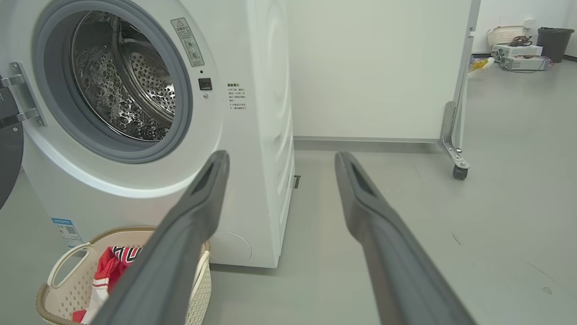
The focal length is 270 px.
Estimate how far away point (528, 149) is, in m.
0.992
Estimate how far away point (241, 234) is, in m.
0.550
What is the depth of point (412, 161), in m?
0.990
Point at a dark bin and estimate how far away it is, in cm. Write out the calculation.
Location: (554, 40)
Edge pixels: (537, 43), (566, 46)
Size in the image = sqrt((566 - 537)**2 + (46 - 43)**2) = 29 px
Physical size ~ 21.7 cm
Depth = focal length * physical size / size in the image = 270 * 21.7 / 29 = 202.0 cm
